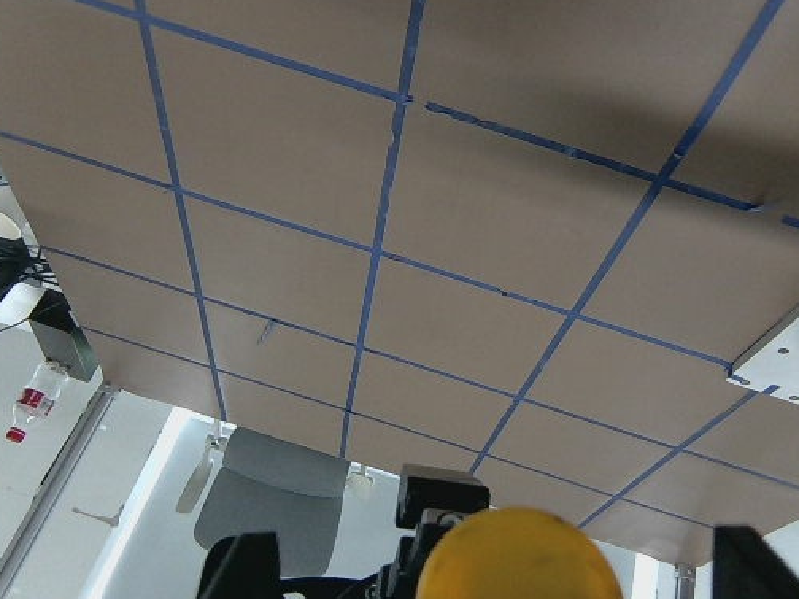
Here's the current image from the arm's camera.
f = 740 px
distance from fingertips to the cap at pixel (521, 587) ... 0.010 meters
